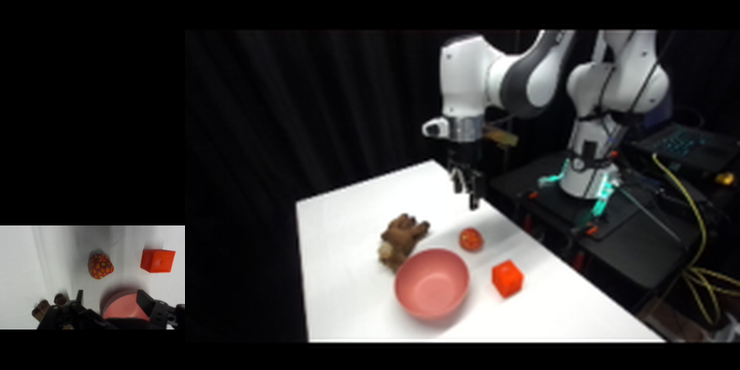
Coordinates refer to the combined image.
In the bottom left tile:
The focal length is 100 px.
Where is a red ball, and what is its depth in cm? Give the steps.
Location: (100, 265)
Opposite edges: (94, 254), (104, 276)
Apparent size = sqrt((104 - 94)^2 + (276 - 254)^2) = 24 px
Actual size ≈ 6.6 cm
Depth = focal length * actual size / apparent size = 100 * 6.6 / 24 = 27.5 cm
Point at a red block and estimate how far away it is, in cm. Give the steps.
Location: (158, 260)
Opposite edges: (157, 272), (158, 250)
Apparent size = sqrt((158 - 157)^2 + (272 - 250)^2) = 22 px
Actual size ≈ 5.8 cm
Depth = focal length * actual size / apparent size = 100 * 5.8 / 22 = 26.4 cm
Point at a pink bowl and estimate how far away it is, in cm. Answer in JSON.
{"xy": [122, 306], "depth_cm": 35.7}
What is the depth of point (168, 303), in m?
0.368
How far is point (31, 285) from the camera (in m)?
0.317
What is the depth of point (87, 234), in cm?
27.7
